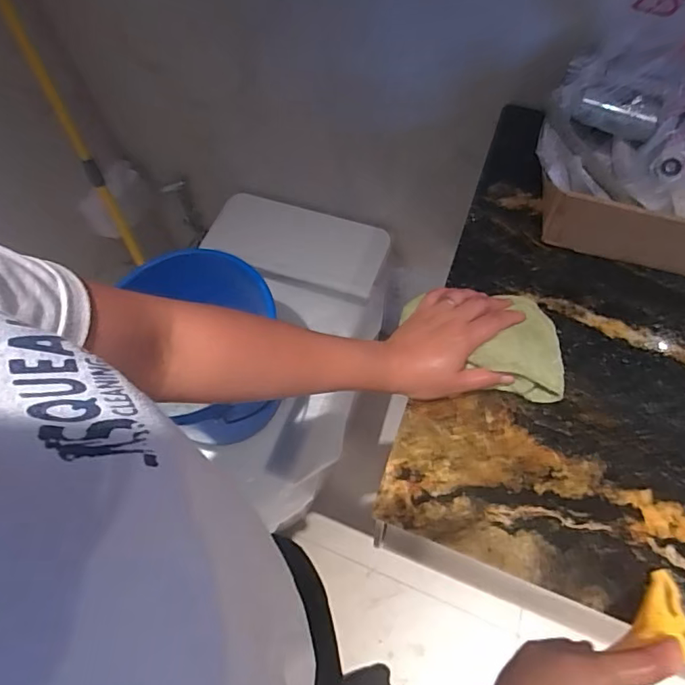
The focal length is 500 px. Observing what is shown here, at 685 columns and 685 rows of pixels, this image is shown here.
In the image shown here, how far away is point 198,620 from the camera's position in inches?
8.74

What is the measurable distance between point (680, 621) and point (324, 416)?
562 millimetres

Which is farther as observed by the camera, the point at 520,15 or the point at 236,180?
the point at 236,180

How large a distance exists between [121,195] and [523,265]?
1.00 metres

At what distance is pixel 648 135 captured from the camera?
52.1 centimetres

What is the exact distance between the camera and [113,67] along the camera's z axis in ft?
2.91

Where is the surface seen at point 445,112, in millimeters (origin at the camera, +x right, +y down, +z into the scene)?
(169, -374, 753)

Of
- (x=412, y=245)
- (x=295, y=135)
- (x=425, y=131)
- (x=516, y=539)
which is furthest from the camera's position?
(x=412, y=245)

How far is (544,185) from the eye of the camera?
514 millimetres

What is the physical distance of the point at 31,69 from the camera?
0.77 m

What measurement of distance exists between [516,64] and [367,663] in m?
1.15

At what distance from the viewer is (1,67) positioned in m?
0.76

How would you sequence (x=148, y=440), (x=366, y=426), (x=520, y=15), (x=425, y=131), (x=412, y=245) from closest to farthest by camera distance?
(x=148, y=440) < (x=520, y=15) < (x=425, y=131) < (x=412, y=245) < (x=366, y=426)

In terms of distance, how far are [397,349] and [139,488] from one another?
0.29 meters

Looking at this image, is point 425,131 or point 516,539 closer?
point 516,539

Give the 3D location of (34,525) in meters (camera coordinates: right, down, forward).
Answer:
(-0.103, 0.059, 0.181)

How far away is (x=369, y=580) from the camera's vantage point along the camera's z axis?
1.19m

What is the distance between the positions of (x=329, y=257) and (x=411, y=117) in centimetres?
32.8

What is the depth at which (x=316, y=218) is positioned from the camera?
103.9 centimetres

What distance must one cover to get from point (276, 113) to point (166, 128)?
27.2 cm

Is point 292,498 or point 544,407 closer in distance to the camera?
point 544,407

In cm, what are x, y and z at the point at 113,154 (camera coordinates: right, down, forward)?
(-51.9, -43.1, 107.9)

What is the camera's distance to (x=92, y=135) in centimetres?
104.2
